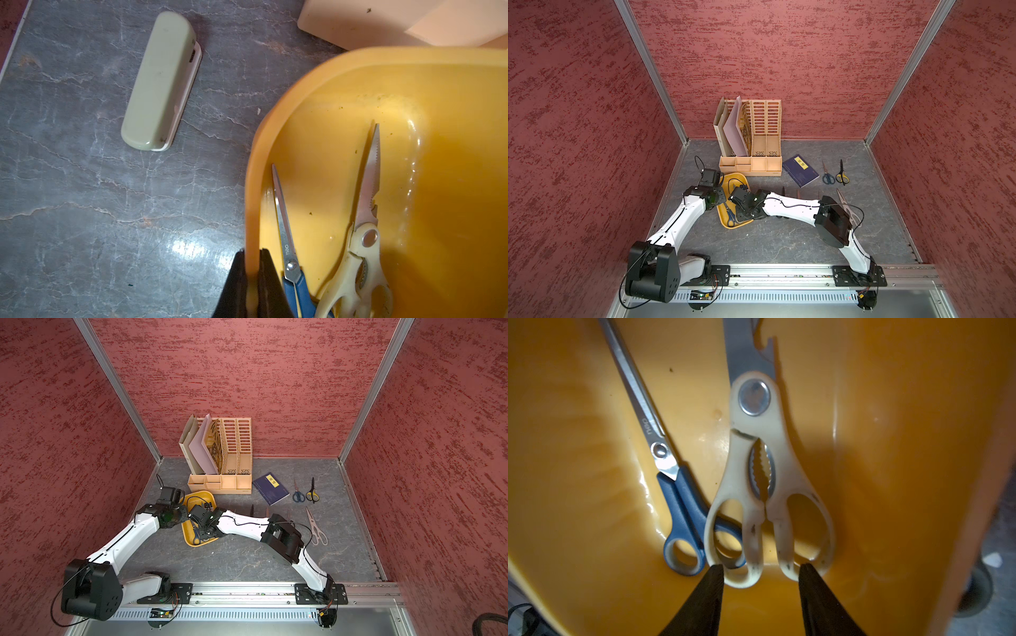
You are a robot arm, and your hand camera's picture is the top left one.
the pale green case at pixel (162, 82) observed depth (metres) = 0.139
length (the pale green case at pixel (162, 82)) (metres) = 0.102
